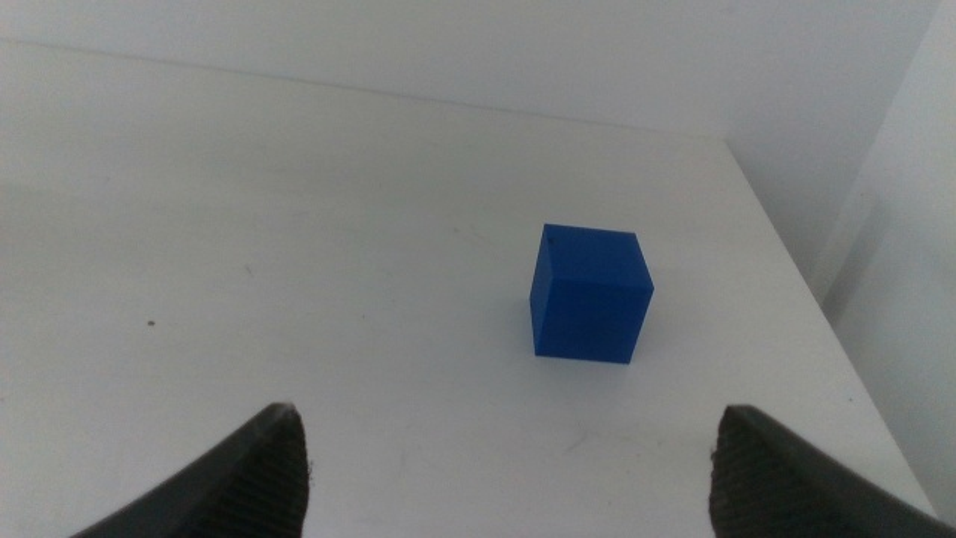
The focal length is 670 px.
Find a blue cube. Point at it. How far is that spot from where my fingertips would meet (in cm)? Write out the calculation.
Where the fingertips would meet: pixel (516, 447), depth ~ 11.9 cm
Blue cube: pixel (592, 286), depth ~ 33.0 cm
Forward = object depth - fingertip depth = 33.0 - 11.9 = 21.1 cm
Right of the fingertips ~ 4.9 cm
Down from the fingertips ~ -2.2 cm
Straight-line distance = sqrt(forward**2 + right**2 + down**2) = sqrt(21.1**2 + 4.9**2 + (-2.2)**2) = 21.8 cm
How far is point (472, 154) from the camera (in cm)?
54.9
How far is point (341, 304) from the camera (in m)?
0.38
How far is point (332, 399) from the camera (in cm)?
31.9
